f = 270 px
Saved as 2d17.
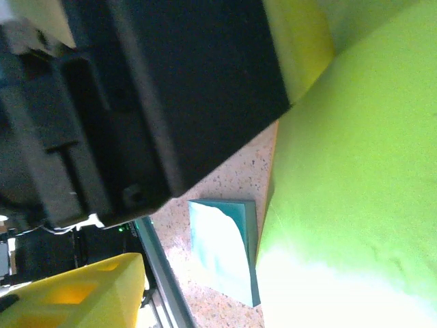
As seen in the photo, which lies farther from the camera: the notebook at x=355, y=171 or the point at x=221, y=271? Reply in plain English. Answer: The point at x=221, y=271 is the farther one.
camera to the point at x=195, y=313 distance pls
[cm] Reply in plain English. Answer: It's about 27.3 cm away.
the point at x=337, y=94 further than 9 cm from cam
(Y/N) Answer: Y
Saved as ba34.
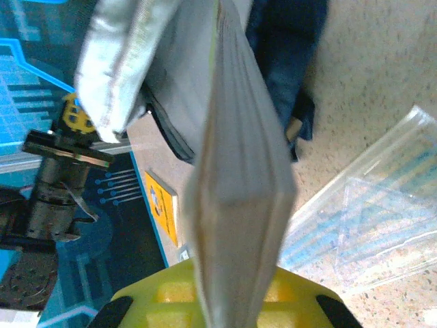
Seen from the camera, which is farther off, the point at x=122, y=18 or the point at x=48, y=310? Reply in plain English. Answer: That would be the point at x=48, y=310.
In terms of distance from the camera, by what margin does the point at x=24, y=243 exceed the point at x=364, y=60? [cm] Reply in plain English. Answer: 12.8 cm more distance.
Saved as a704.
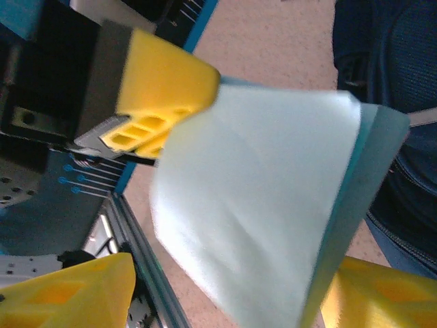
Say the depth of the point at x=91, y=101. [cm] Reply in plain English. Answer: The camera is 11.5 cm from the point at x=91, y=101.
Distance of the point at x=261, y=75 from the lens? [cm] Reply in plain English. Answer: The camera is 43.1 cm from the point at x=261, y=75.
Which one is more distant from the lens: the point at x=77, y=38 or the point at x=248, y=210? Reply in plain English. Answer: The point at x=77, y=38 is more distant.
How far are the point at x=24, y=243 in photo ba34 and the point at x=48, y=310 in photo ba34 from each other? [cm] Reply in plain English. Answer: ~56.9 cm
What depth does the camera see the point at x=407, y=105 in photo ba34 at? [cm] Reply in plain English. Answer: About 17.4 cm.
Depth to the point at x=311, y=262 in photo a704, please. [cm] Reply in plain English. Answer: Maybe 7.2 cm.
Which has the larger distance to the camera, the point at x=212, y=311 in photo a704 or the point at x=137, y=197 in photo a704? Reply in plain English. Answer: The point at x=137, y=197 in photo a704.
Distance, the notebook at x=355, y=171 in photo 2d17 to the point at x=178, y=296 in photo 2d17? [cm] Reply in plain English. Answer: About 24.9 cm apart.
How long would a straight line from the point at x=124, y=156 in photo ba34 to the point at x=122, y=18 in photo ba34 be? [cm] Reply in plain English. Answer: approx 86.9 cm
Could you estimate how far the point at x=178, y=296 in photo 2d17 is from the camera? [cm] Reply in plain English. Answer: I'd estimate 30.4 cm.
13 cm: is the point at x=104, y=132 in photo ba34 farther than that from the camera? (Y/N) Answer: Y
